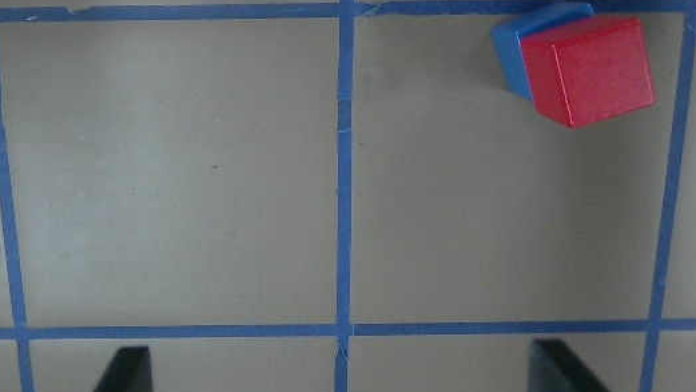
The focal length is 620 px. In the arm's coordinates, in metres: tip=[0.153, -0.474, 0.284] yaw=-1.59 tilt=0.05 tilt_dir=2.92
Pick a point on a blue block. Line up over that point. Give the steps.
Blue block: pixel (508, 35)
Spot straight below the gripper: (312, 155)
Offset right in the image ≈ 0.125 m
Offset up in the image ≈ 0.082 m
Image right, in the arm's axes = (cos(yaw), sin(yaw)) = (cos(-1.59), sin(-1.59)) = (-0.019, -1.000)
Image up, in the arm's axes = (-sin(yaw), cos(yaw)) = (1.000, -0.019)
Move = offset right · image right + offset up · image up = 0.125 · (-0.019, -1.000) + 0.082 · (1.000, -0.019) = (0.080, -0.127) m
New position = tip + move = (0.153, -0.474) + (0.080, -0.127) = (0.233, -0.601) m
Length of the move = √(0.080² + (-0.127)²) = 0.150 m
Lined up before moving (within 0.02 m)? 0.150 ≥ 0.02, so no
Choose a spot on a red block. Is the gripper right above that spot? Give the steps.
Red block: pixel (588, 64)
Spot straight below the gripper: (312, 155)
Offset right in the image ≈ 0.150 m
Offset up in the image ≈ 0.066 m
Image right, in the arm's axes = (cos(yaw), sin(yaw)) = (cos(-1.59), sin(-1.59)) = (-0.019, -1.000)
Image up, in the arm's axes = (-sin(yaw), cos(yaw)) = (1.000, -0.019)
Move = offset right · image right + offset up · image up = 0.150 · (-0.019, -1.000) + 0.066 · (1.000, -0.019) = (0.063, -0.151) m
New position = tip + move = (0.153, -0.474) + (0.063, -0.151) = (0.216, -0.625) m
Length of the move = √(0.063² + (-0.151)²) = 0.164 m
Lined up (within 0.02 m)? 0.164 ≥ 0.02, so no
